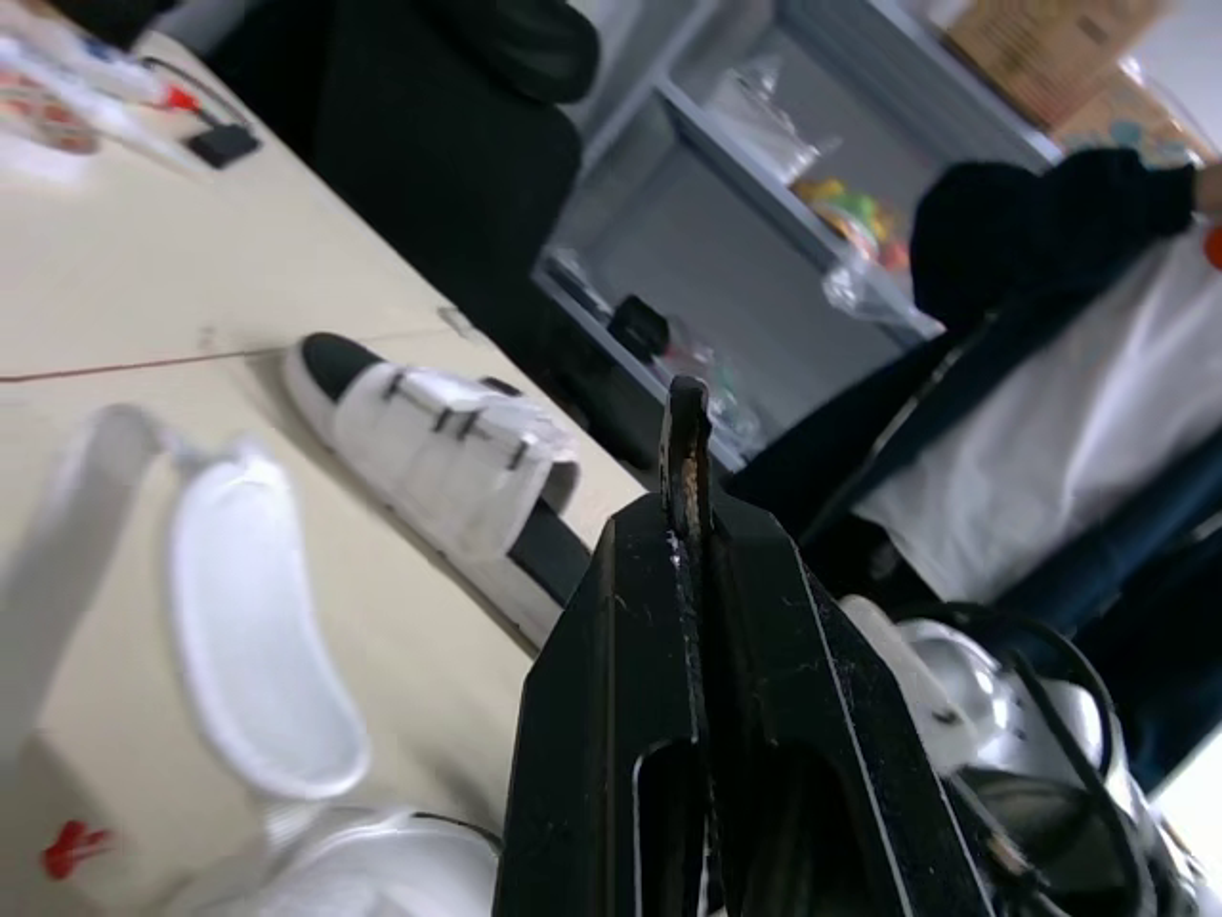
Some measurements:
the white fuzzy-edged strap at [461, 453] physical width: 0.10 metres
